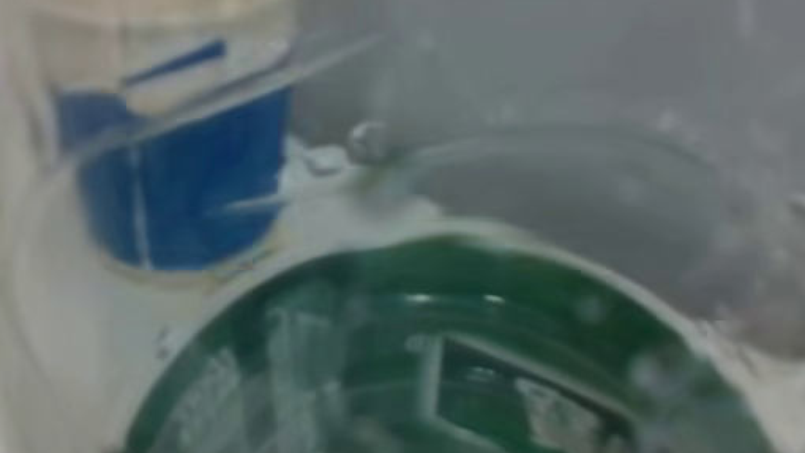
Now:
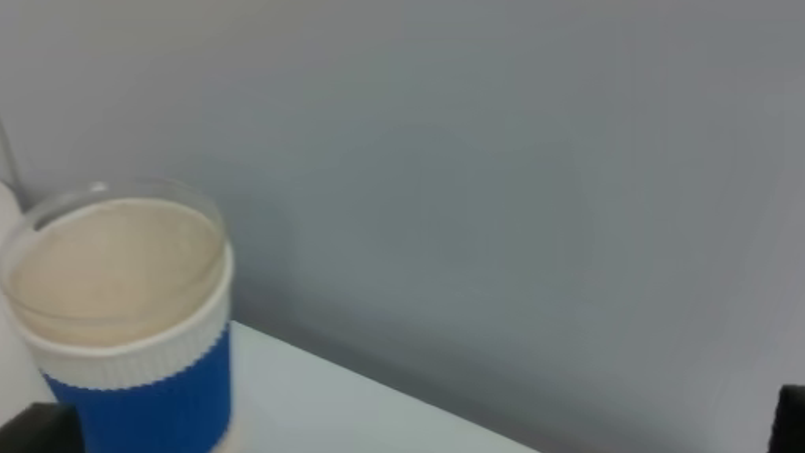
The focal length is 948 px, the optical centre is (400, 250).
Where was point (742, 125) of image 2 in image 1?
out of view
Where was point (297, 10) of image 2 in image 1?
out of view
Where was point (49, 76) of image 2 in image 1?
out of view
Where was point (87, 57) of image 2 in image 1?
out of view
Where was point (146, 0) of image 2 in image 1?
out of view
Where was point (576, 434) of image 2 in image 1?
[713, 311]
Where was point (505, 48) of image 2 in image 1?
out of view
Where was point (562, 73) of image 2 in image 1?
out of view
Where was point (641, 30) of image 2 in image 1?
out of view
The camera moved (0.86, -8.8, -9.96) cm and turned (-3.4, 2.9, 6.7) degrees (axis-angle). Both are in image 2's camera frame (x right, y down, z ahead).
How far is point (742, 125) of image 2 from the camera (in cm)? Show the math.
Same point in image 1: out of view, so can't triangulate
Estimated depth ≈ 27.5 cm
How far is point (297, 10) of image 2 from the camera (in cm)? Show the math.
Same point in image 1: out of view, so can't triangulate
Estimated depth ≈ 33.9 cm
